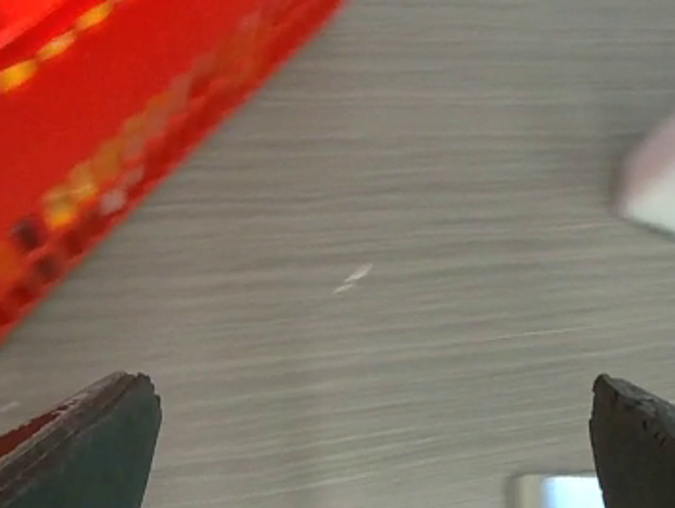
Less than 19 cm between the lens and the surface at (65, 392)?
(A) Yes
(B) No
B
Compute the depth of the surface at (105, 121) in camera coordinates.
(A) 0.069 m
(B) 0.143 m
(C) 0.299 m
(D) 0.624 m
C
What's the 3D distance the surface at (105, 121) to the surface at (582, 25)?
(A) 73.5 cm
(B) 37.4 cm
B
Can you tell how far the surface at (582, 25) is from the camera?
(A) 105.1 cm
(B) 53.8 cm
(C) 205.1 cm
B
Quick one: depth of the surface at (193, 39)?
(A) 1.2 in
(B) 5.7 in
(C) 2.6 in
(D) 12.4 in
D
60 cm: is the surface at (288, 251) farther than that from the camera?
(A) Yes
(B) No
B
